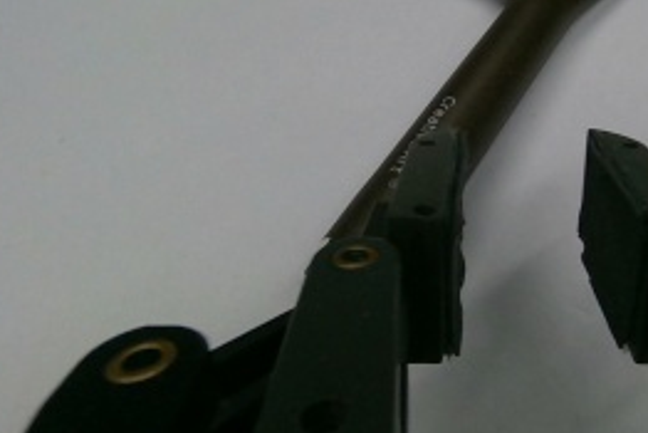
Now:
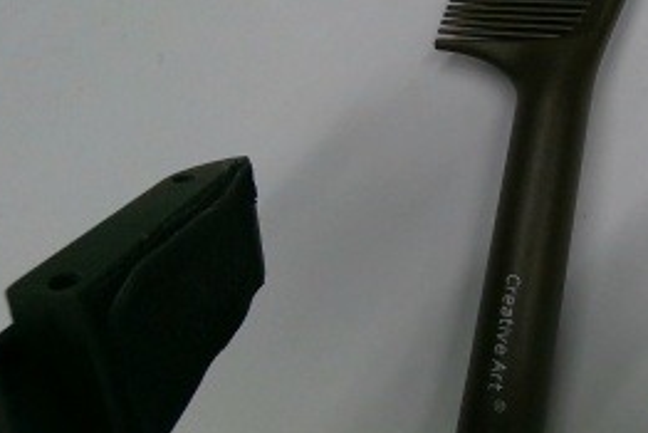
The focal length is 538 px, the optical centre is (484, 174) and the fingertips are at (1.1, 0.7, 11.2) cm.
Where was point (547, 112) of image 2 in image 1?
[529, 12]
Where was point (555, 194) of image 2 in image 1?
[512, 61]
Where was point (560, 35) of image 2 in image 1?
out of view
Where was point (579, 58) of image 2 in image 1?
out of view
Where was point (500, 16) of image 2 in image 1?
out of view
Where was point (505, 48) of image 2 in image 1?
out of view
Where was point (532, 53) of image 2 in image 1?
out of view
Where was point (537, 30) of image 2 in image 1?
out of view
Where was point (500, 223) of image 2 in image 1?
[456, 70]
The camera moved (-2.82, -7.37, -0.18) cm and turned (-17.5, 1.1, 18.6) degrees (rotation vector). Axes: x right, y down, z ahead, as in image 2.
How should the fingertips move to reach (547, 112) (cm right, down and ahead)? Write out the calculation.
In image 1: (529, 12)
Lens distortion: small
Corrected for the turn = (529, 12) rotated by (17.5, -1.1, -18.6) degrees = (433, -195)
Shift in y = -195 - 112 = -307 px
Pixels from centre = -195 - 174 = -369 px
Depth = (focal length × move down - pixels from centre × move ahead) / shift = (538 × (-7.37) - (-369) × (-0.18)) / (-307) = (-3965.06 - 66.42) / (-307) = -4031.48 / (-307) = 13.1 cm
Right of the camera = (x - centre x) × depth / focal length = (547 - 484) × 13.1 / 538 = 1.5 cm
Down from the camera = (y - centre y) × depth / focal length = (112 - 174) × 13.1 / 538 = -1.5 cm
Offset = (right, down, depth) - fingertips = (1.5, -1.5, 13.1) - (1.1, 0.7, 11.2) = (0.4, -2.2, 1.9) cm
Would the fingertips close on that exact spot? no
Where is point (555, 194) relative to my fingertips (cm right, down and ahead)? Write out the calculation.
In image 1: (512, 61)
Lens distortion: small
Corrected for the turn = (512, 61) rotated by (17.5, -1.1, -18.6) degrees = (434, -127)
Shift in y = -127 - 194 = -321 px
Pixels from centre = -127 - 174 = -301 px
Depth = (focal length × move down - pixels from centre × move ahead) / shift = (538 × (-7.37) - (-301) × (-0.18)) / (-321) = (-3965.06 - 54.18) / (-321) = -4019.24 / (-321) = 12.5 cm
Right of the camera = (x - centre x) × depth / focal length = (555 - 484) × 12.5 / 538 = 1.6 cm
Down from the camera = (y - centre y) × depth / focal length = (194 - 174) × 12.5 / 538 = 0.5 cm
Offset = (right, down, depth) - fingertips = (1.6, 0.5, 12.5) - (1.1, 0.7, 11.2) = (0.5, -0.2, 1.3) cm
Would the fingertips close on that exact spot? maybe
